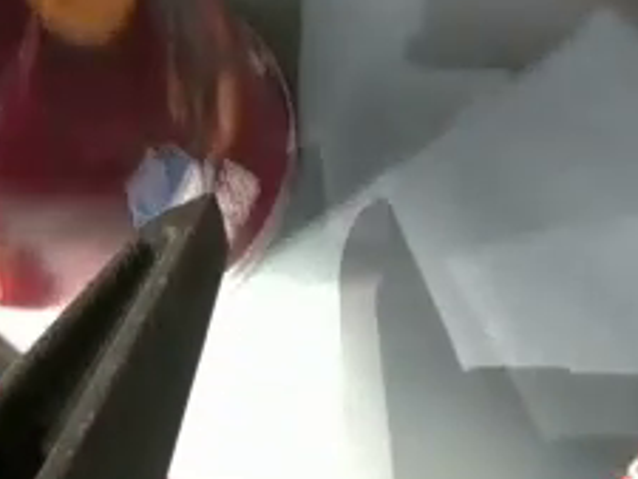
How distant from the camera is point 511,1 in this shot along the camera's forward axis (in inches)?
7.26

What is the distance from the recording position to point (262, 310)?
0.595 feet

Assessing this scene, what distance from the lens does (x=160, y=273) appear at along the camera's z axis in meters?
0.11

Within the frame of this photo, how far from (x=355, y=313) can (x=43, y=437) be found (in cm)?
9.0

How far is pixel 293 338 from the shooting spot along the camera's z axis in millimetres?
179

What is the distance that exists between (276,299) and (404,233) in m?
0.03

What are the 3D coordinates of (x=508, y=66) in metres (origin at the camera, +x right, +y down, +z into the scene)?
(0.038, -0.034, 0.182)

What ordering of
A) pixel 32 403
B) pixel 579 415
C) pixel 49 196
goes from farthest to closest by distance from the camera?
pixel 579 415 > pixel 49 196 > pixel 32 403

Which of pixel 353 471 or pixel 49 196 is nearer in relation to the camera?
pixel 49 196

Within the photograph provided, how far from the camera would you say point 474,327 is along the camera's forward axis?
172mm

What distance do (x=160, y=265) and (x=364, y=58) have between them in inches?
3.51

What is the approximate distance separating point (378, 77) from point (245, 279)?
0.05 metres

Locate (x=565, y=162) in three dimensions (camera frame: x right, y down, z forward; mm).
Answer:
(48, -15, 175)

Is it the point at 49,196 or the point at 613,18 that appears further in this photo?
the point at 613,18

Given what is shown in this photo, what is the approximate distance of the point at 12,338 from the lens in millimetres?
195

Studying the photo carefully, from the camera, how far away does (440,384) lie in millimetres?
171

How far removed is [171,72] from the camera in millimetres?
134

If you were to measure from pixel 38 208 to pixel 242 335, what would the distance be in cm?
6.7

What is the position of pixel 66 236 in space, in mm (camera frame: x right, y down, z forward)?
(-32, 0, 130)

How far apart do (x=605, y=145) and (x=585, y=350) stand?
1.58 inches

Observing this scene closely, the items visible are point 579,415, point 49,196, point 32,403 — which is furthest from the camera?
point 579,415

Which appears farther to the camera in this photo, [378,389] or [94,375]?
[378,389]

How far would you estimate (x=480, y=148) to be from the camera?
0.18m
